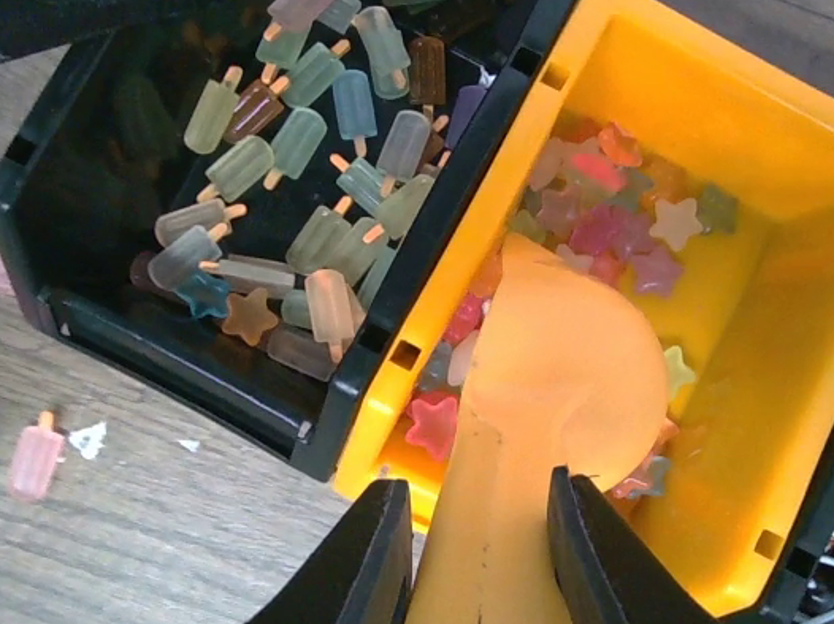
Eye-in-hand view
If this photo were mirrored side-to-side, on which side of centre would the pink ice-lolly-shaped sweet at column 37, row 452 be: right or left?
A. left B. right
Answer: B
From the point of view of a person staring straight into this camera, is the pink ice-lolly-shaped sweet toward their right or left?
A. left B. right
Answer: B
